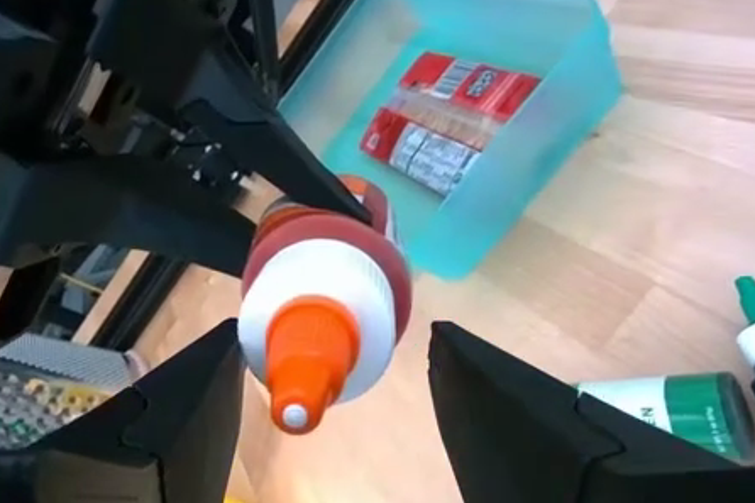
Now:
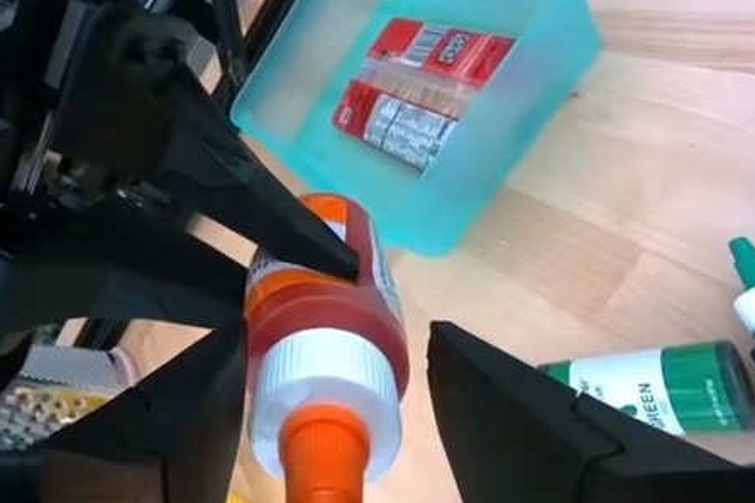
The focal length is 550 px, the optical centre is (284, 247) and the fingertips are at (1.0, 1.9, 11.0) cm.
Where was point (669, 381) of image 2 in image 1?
[671, 407]
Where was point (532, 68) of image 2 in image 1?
[556, 105]
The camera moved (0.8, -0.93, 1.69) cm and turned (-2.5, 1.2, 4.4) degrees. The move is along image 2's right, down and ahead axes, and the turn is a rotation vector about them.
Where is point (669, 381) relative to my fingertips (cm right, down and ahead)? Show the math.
Match in image 1: (671, 407)
Lens distortion: small
Without the rotation = (671, 407) rotated by (2.5, -1.2, -4.4) degrees = (660, 350)
Parallax in y = 350 − 381 = -31 px
Pixels from centre = 350 − 247 = 103 px
Depth = (focal length × move down − pixels from centre × move ahead) / parallax = (550 × (-0.93) − 103 × 1.69) / (-31) = (-511.5 − 174.07) / (-31) = -685.57 / (-31) = 22.1 cm
Right of the camera ≈ 15.7 cm
Down from the camera ≈ 5.5 cm
From the fingertips = (right, down, depth) − fingertips = (15.7, 5.5, 22.1) − (1.0, 1.9, 11.0) = (14.7, 3.6, 11.1) cm
Between the fingers? no
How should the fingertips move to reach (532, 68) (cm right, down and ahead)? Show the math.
Match in image 1: (556, 105)
Lens distortion: small
Without the rotation = (556, 105) rotated by (2.5, -1.2, -4.4) degrees = (533, 60)
Parallax in y = 60 − 68 = -8 px, too small to triangulate
Depth ≈ 30.1 cm
Right of the camera ≈ 13.7 cm
Down from the camera ≈ -9.9 cm
From the fingertips = (right, down, depth) − fingertips = (13.7, -9.9, 30.1) − (1.0, 1.9, 11.0) = (12.7, -11.8, 19.1) cm
Between the fingers? no
